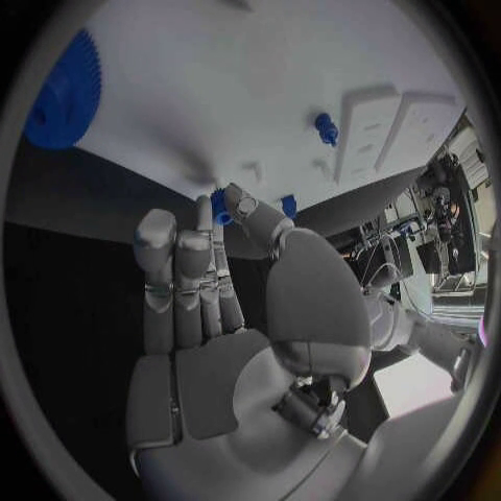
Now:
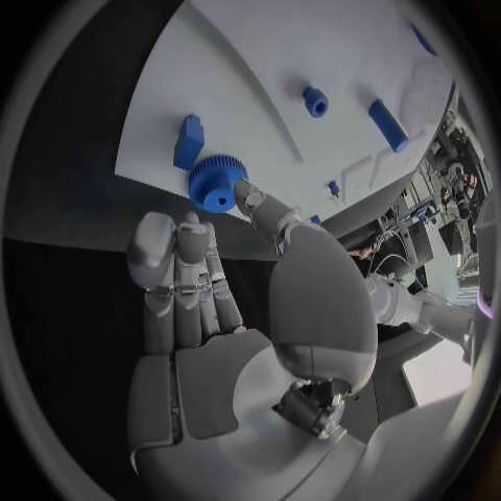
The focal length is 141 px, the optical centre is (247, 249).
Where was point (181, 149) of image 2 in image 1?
moved
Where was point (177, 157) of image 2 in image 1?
moved
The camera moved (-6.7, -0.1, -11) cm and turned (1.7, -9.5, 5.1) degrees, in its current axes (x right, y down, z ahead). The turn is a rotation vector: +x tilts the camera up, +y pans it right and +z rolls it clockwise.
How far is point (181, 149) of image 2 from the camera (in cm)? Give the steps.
Same point in image 1: it moved, so can't triangulate
Estimated depth ≈ 6.8 cm
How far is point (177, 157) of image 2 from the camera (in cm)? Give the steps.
Same point in image 1: it moved, so can't triangulate
Estimated depth ≈ 7.1 cm
